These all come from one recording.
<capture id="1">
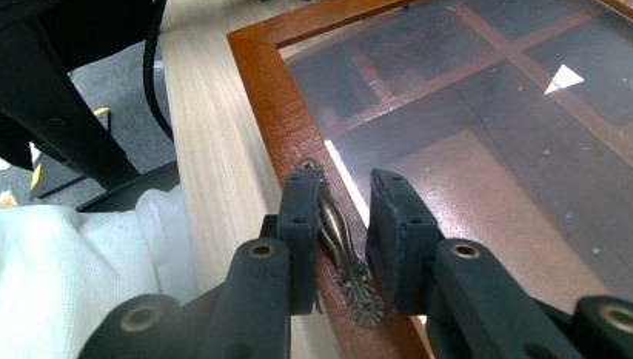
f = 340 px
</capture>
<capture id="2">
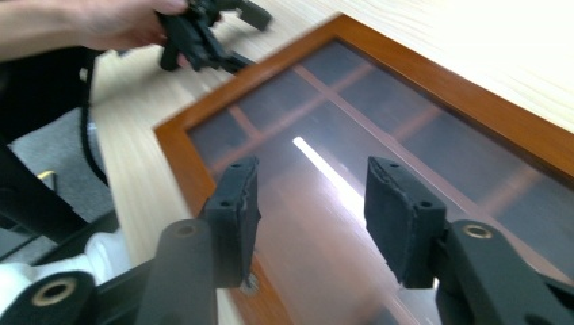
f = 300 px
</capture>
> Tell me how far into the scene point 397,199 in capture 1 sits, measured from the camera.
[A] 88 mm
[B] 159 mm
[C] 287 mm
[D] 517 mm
A
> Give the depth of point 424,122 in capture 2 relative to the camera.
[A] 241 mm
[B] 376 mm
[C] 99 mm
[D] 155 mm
A
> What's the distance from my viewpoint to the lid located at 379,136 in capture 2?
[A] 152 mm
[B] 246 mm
B
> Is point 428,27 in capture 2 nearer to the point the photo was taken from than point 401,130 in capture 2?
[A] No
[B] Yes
A
